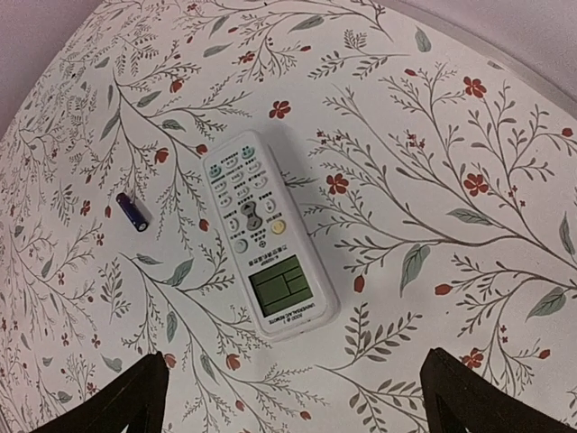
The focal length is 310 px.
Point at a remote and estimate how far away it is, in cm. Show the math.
Pixel: (266, 234)
Opposite edges: (230, 251), (302, 220)
Apparent size = √((302 - 230)² + (251 - 220)²) = 78 px
Physical size ≈ 4.6 cm
Distance = focal length · physical size / apparent size = 310 · 4.6 / 78 = 18.3 cm
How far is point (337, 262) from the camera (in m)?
0.182
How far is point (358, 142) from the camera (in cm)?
19.6
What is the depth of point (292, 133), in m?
0.212
